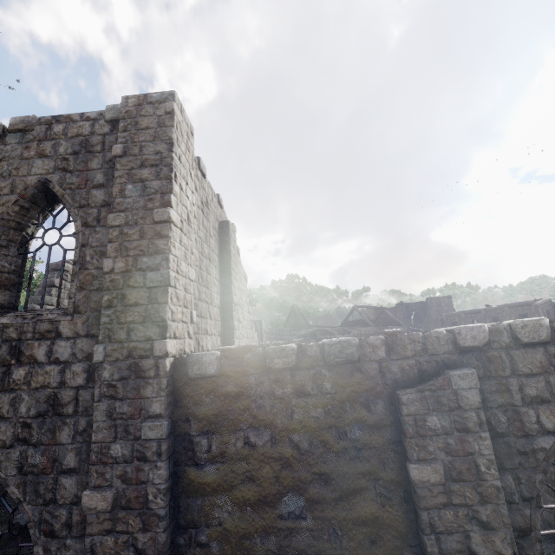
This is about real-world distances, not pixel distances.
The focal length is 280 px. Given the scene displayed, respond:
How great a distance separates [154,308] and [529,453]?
695 cm

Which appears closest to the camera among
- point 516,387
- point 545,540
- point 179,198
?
point 516,387

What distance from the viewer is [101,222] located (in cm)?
610

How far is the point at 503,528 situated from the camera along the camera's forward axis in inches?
163

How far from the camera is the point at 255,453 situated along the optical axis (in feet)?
15.9

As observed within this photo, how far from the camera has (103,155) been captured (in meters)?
6.51

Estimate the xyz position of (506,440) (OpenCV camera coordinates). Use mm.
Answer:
(3850, 2740, 4676)

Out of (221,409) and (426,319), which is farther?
(426,319)

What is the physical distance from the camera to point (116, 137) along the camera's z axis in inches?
261

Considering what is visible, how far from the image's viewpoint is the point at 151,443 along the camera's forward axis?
470cm

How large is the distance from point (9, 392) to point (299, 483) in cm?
568

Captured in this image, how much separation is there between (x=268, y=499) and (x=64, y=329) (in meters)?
5.01

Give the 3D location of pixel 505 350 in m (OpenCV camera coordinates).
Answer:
(4.10, 1.32, 4.99)

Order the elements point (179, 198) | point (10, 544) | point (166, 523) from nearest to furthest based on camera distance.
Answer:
1. point (166, 523)
2. point (179, 198)
3. point (10, 544)

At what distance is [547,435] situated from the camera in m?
4.65

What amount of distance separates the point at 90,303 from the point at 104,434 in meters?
2.48

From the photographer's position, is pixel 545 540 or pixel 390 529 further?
pixel 545 540

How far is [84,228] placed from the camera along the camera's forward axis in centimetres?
609

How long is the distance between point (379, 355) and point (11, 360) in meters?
7.12

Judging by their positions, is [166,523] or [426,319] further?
[426,319]

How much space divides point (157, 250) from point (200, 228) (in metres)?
3.15

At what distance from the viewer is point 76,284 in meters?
5.77

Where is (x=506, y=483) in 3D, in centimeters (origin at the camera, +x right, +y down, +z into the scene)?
(375, 337, 454)
